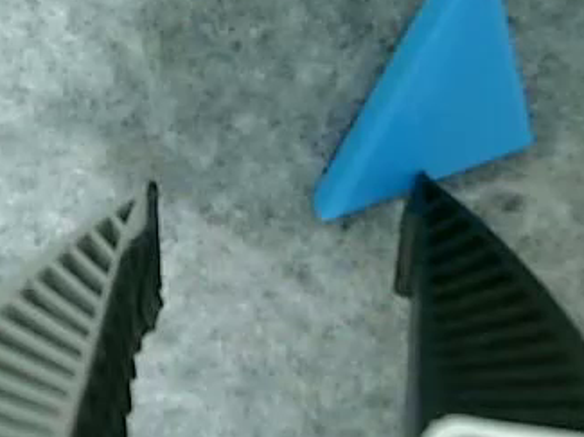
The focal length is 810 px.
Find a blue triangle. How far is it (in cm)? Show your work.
Location: (442, 112)
Opposite edges: (387, 68), (522, 147)
Size in pixels = √((522 − 387)² + (147 − 68)²) = 156 px
Real size ≈ 2.4 cm
Distance = focal length × real size / size in pixels = 810 × 2.4 / 156 = 12.5 cm
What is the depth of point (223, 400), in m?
0.138
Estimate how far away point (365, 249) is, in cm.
13.2
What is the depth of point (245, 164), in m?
0.127
